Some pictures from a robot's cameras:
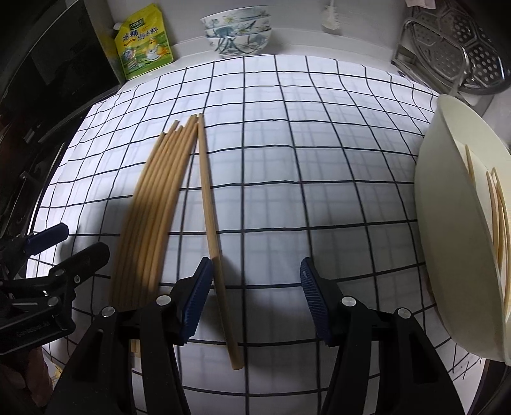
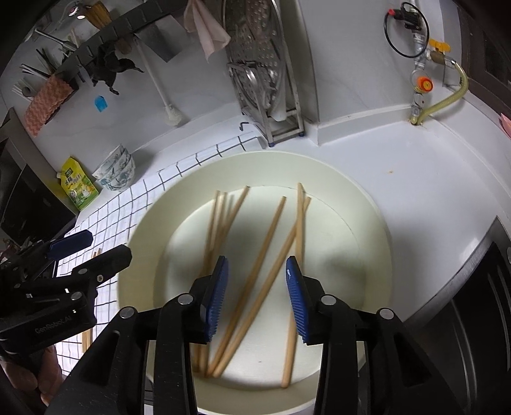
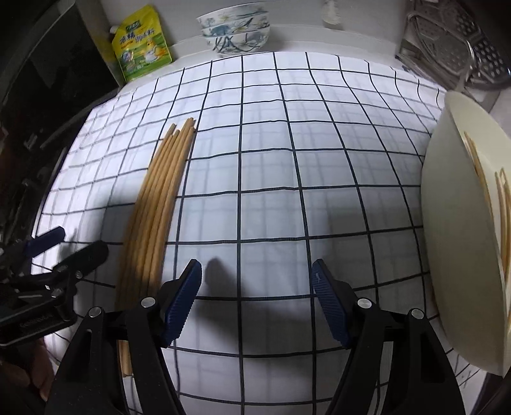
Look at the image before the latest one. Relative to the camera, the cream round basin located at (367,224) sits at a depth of 172 mm.
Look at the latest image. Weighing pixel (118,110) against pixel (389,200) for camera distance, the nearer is pixel (389,200).
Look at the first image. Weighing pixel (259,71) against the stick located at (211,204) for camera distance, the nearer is the stick located at (211,204).
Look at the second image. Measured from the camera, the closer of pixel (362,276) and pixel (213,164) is pixel (362,276).
